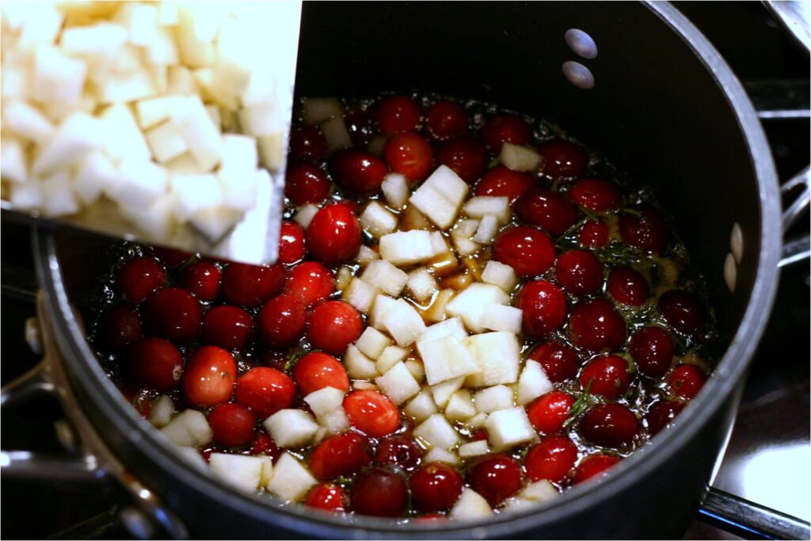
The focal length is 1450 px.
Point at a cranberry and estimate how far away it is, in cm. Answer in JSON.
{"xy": [251, 283], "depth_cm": 41.7}
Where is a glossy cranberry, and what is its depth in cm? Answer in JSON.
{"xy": [525, 249], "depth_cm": 42.8}
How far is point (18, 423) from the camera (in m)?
0.415
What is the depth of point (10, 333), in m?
0.428
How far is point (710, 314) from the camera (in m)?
0.427
